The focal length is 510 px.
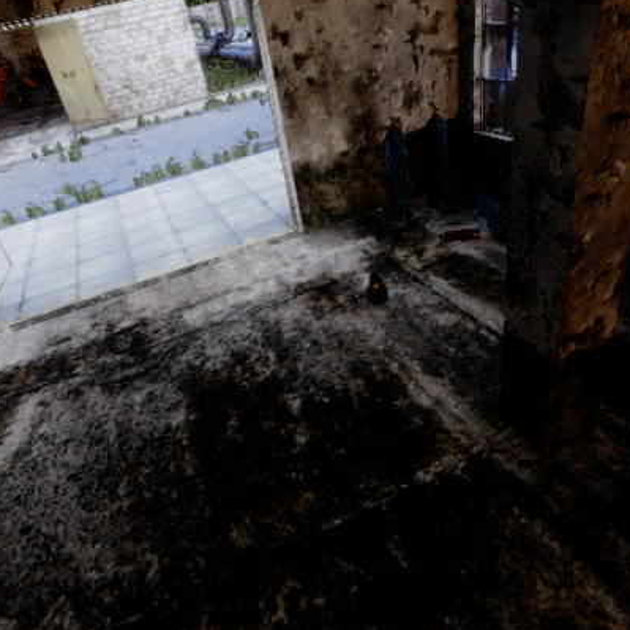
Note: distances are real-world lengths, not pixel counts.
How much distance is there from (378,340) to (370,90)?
4.48m

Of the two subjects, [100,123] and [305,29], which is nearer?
[305,29]

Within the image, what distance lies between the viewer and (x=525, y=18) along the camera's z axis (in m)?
2.97

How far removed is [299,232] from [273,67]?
270 centimetres

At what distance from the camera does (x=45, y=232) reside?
11.8 metres

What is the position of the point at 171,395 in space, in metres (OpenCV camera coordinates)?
(-1.68, 0.93, 5.80)

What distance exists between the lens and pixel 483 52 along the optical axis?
8.17 meters

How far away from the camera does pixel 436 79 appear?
8.58 meters

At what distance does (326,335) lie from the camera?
629cm

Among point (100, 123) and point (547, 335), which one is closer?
point (547, 335)

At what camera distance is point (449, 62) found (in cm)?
853

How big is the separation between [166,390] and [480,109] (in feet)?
22.5

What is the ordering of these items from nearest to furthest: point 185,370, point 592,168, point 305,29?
point 592,168 → point 185,370 → point 305,29

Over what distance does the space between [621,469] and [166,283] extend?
261 inches

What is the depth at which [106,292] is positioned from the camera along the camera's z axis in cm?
828

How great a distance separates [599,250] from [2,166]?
21722 millimetres

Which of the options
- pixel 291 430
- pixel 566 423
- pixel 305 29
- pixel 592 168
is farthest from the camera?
pixel 305 29

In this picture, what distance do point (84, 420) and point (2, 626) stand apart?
2236 mm

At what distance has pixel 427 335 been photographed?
5961 millimetres

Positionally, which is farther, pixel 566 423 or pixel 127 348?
pixel 127 348

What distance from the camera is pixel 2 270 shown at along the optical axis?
1022 cm

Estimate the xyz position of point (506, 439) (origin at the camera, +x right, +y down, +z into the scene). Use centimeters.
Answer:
(169, 111, 454)

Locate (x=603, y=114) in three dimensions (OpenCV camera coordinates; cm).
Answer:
(160, -111, 288)
